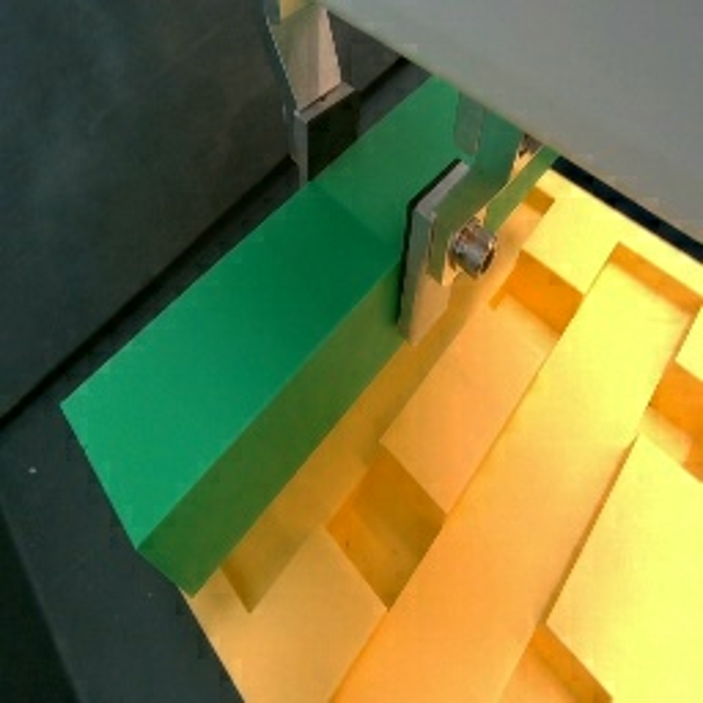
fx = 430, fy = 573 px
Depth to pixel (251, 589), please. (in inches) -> That's 6.2 inches.
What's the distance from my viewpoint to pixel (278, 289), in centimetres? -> That's 11.5 centimetres.
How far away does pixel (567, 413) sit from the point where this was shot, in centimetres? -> Estimated at 18.0 centimetres.
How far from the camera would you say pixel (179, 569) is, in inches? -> That's 4.1 inches.
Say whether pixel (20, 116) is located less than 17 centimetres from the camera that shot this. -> No.
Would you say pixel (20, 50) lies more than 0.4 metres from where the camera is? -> No.
